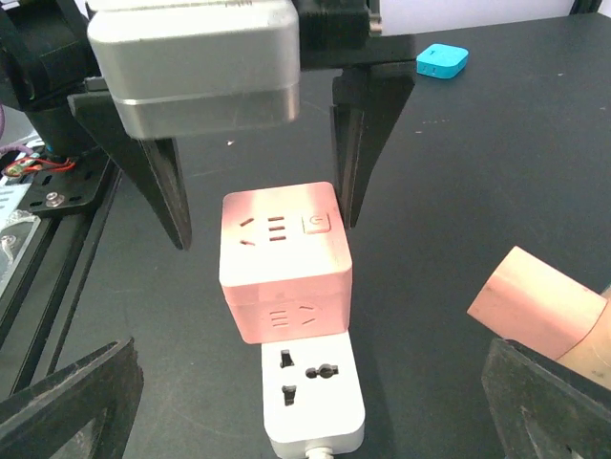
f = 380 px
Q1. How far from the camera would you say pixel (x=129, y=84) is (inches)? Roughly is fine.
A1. approximately 4 in

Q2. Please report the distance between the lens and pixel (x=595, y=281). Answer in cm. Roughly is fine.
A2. approximately 25 cm

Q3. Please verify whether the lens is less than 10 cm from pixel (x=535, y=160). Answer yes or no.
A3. no

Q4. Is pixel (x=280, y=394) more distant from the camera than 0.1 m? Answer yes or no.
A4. yes

